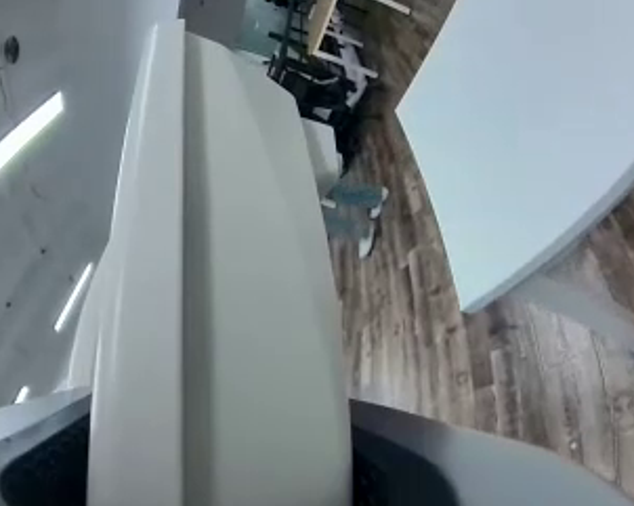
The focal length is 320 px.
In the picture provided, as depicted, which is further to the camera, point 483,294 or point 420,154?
point 420,154

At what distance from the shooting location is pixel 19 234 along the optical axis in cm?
276.5

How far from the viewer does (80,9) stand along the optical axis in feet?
6.749

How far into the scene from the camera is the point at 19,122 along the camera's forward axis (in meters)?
1.419

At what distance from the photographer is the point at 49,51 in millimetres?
2093

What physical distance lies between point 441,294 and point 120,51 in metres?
3.641

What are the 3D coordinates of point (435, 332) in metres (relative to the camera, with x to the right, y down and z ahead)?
(0.530, 0.344, 1.446)

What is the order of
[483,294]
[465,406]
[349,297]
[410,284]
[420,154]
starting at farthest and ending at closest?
1. [349,297]
2. [410,284]
3. [465,406]
4. [420,154]
5. [483,294]

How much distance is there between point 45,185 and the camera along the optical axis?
118.27 inches

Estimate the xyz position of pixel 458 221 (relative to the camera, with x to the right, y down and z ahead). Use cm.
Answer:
(21.5, -4.4, 49.5)

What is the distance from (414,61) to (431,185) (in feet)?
7.388

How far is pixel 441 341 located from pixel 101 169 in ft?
15.239

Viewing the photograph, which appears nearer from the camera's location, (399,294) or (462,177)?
(462,177)

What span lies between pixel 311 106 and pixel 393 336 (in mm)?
1891

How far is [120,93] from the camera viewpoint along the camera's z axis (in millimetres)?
2925

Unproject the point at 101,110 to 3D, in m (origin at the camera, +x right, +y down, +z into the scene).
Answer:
(-2.577, -1.841, 3.059)

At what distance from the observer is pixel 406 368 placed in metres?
1.530

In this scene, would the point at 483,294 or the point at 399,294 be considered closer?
the point at 483,294

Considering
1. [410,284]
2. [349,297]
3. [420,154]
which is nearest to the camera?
[420,154]

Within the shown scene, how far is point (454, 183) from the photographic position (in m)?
0.528

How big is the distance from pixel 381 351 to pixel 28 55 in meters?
3.902

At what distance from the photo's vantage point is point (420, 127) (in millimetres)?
663

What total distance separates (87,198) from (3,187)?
2115mm
